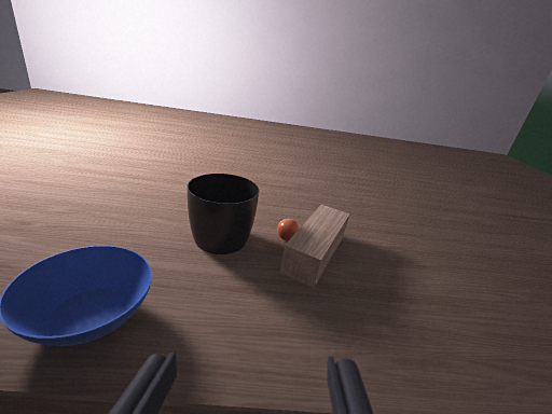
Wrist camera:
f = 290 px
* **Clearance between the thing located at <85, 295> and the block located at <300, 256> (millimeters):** 149 millimeters
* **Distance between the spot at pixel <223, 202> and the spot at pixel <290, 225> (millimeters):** 107 millimeters
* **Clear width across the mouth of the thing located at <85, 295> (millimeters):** 110 millimeters
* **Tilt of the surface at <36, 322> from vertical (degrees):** 43°
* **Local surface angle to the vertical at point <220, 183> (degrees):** 1°
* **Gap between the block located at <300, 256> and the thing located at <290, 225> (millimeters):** 8 millimeters
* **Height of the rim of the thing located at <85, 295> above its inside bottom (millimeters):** 37 millimeters
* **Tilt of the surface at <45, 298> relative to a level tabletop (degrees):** 49°
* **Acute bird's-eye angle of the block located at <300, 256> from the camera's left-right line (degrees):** 63°
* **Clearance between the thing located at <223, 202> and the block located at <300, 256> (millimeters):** 57 millimeters
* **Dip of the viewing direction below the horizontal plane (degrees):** 28°
